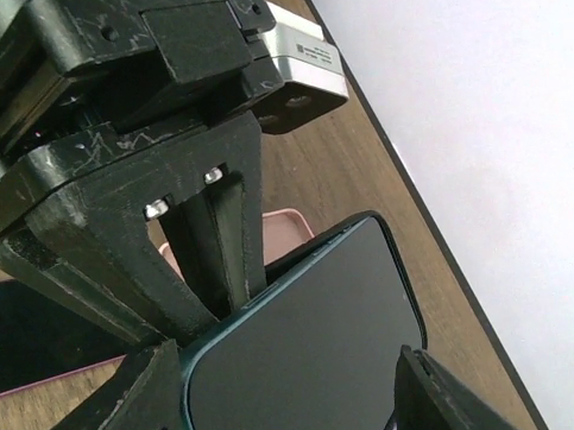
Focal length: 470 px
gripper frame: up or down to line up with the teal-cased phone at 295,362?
Down.
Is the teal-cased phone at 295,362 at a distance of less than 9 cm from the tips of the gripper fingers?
Yep.
